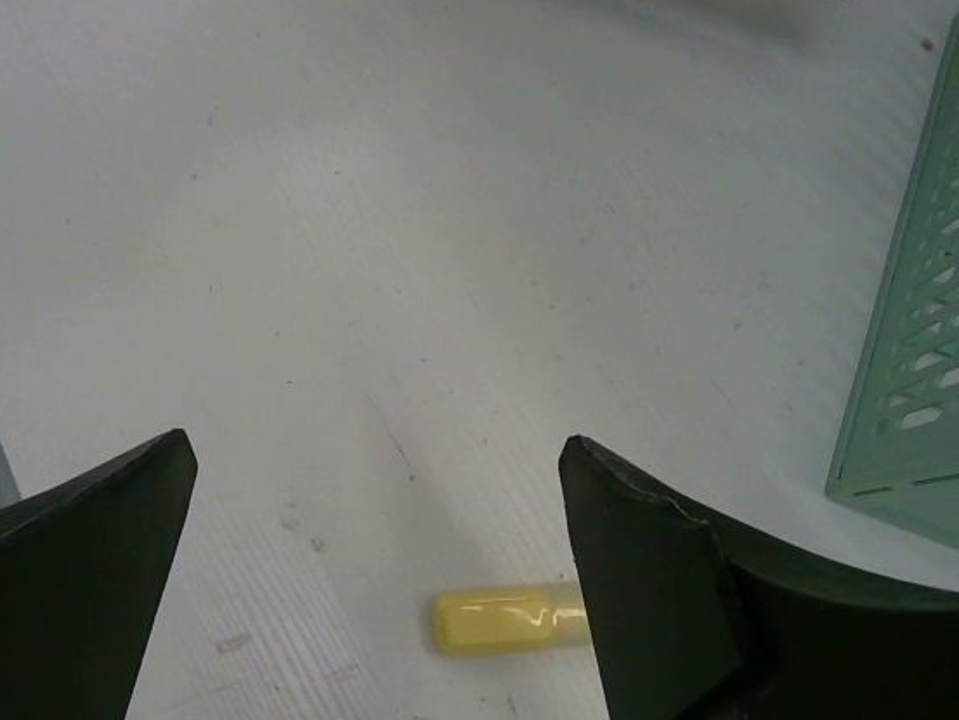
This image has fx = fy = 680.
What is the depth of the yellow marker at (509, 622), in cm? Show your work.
Actual size ≈ 2.2 cm
Edges: (507, 588), (511, 649)
Size in the image = √((511 - 507)² + (649 - 588)²) = 61 px
Depth = focal length × actual size / size in the image = 680 × 2.2 / 61 = 24.5 cm
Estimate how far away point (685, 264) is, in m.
0.308
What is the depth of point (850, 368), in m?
0.290
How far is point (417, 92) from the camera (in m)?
0.342
